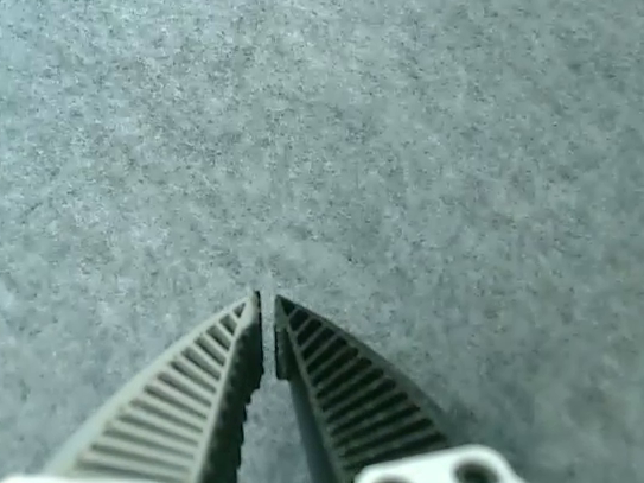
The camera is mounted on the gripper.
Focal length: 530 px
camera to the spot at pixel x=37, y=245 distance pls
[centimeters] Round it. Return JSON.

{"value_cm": 17}

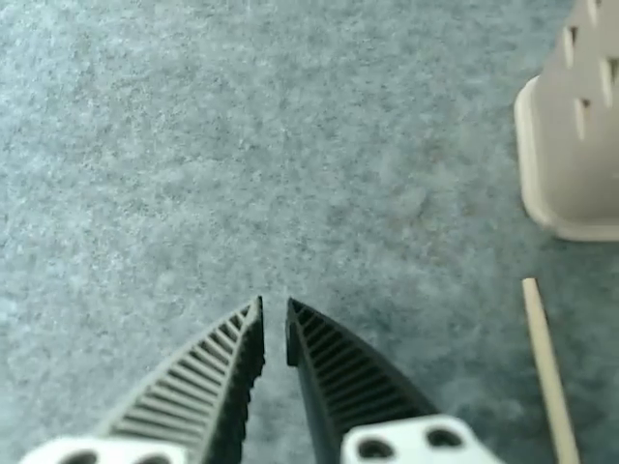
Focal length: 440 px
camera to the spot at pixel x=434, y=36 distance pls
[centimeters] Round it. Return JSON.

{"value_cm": 19}

